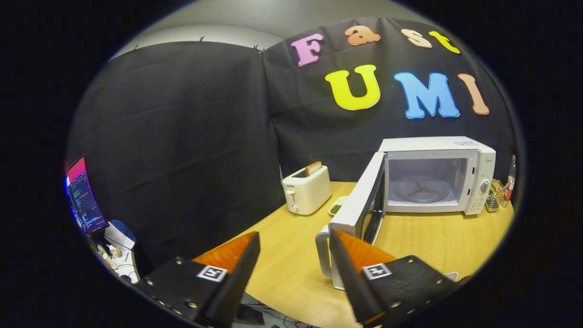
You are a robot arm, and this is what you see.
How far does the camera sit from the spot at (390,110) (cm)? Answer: 65.5 cm
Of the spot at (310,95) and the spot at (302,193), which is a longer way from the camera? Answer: the spot at (310,95)
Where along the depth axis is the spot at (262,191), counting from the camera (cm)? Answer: 93.7 cm
